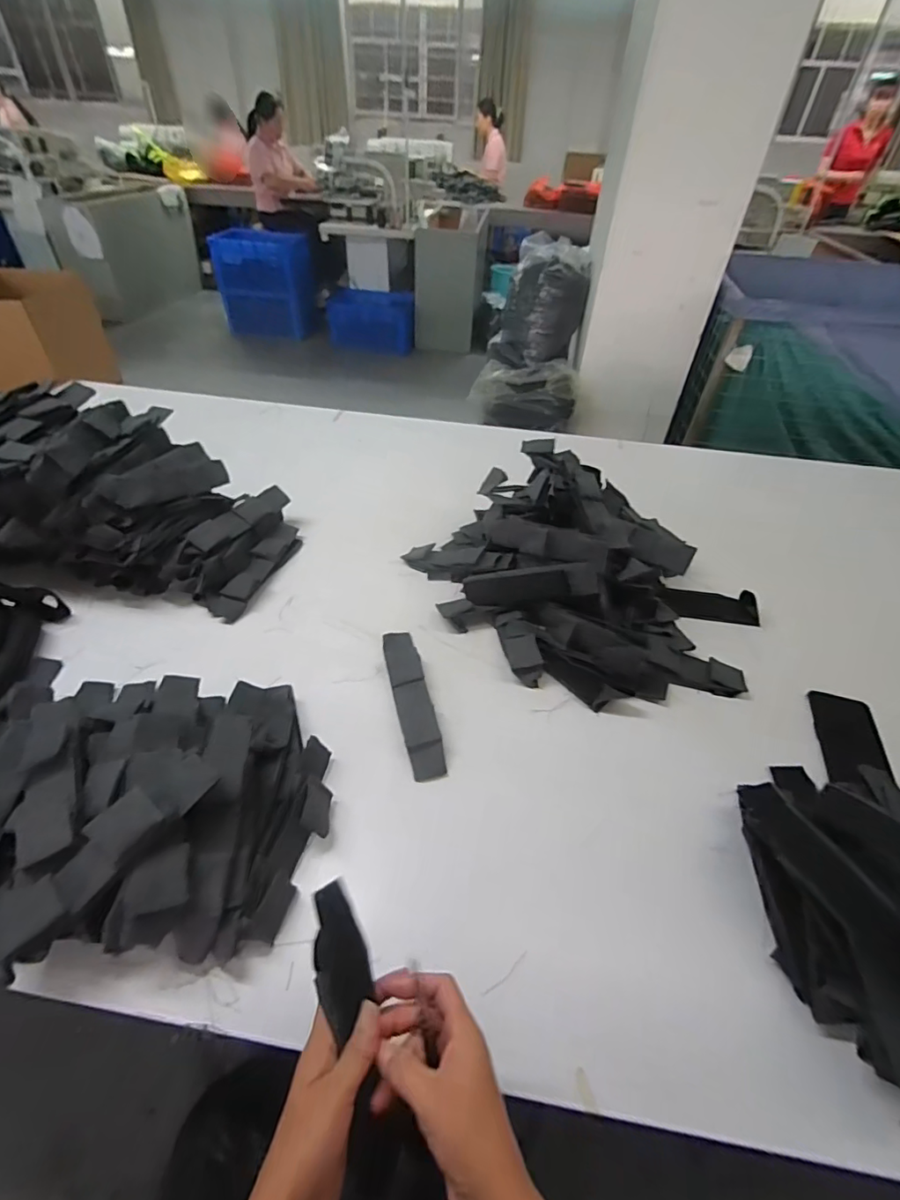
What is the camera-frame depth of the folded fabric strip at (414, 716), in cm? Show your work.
Edges: (394, 633), (434, 780)
Actual size parallel to the image plane ~ 20.6 cm
Size in the image = sqrt((434 - 394)**2 + (780 - 633)**2) = 152 px
Focal length ~ 510 px
Distance = focal length * actual size / size in the image = 510 * 20.6 / 152 = 69.1 cm
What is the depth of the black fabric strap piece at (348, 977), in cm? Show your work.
Edges: (316, 891), (347, 1042)
Actual size parallel to the image plane ~ 11.5 cm
Size in the image = sqrt((347 - 316)**2 + (1042 - 891)**2) = 154 px
Distance = focal length * actual size / size in the image = 510 * 11.5 / 154 = 38.1 cm
